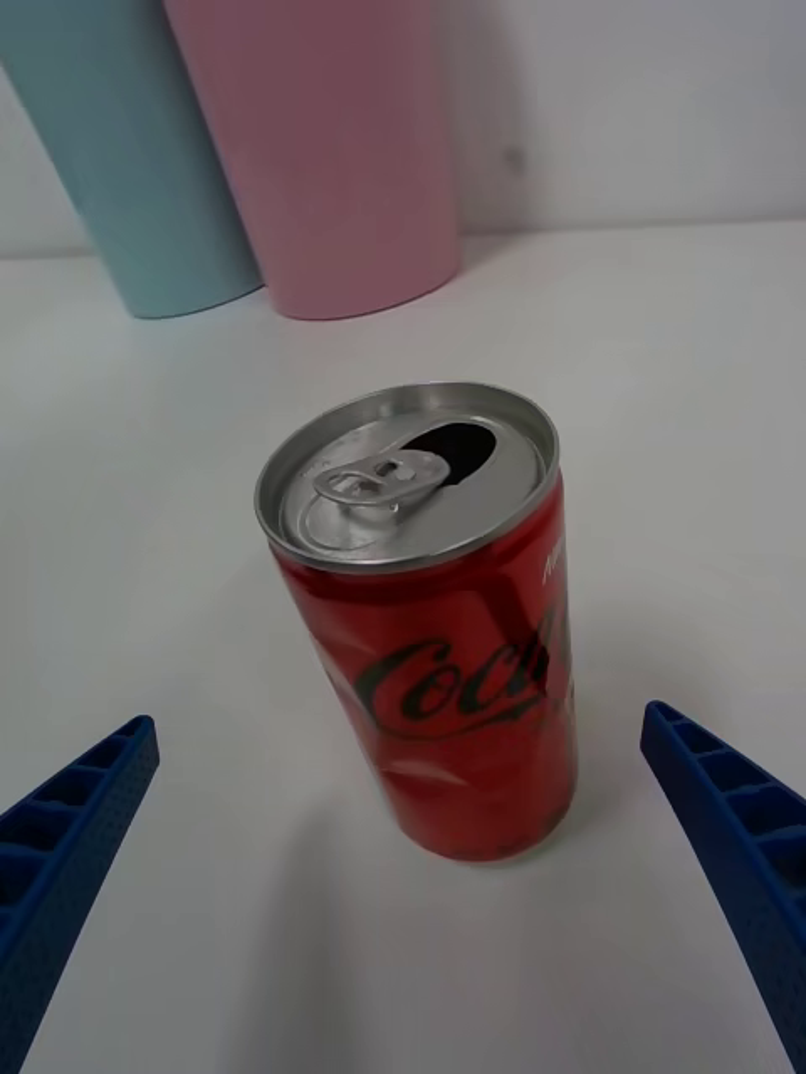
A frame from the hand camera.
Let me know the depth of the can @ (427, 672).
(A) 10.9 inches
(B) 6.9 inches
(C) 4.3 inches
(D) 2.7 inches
(C) 4.3 inches
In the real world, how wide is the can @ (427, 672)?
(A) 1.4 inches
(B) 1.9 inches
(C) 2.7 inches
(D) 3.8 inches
(B) 1.9 inches
